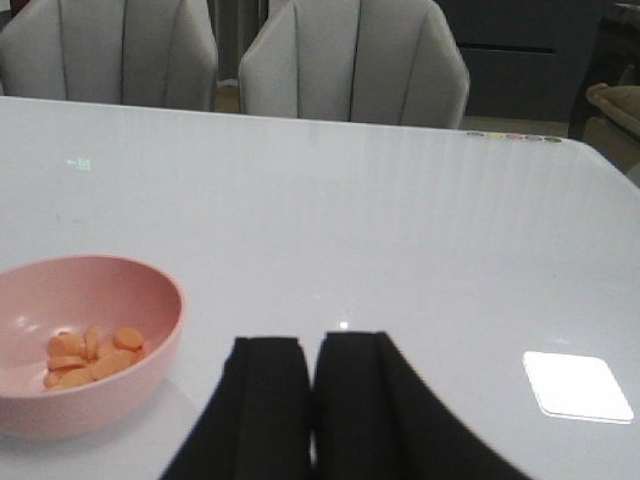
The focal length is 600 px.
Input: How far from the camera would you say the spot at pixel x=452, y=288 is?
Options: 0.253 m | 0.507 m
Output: 0.507 m
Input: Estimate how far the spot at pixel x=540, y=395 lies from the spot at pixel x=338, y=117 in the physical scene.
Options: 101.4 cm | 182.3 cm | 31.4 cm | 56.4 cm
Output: 101.4 cm
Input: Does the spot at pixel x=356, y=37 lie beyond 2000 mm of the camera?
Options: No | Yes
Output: No
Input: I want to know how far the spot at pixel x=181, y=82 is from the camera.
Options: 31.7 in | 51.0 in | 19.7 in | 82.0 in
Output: 51.0 in
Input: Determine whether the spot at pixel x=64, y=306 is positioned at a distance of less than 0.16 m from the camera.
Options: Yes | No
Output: No
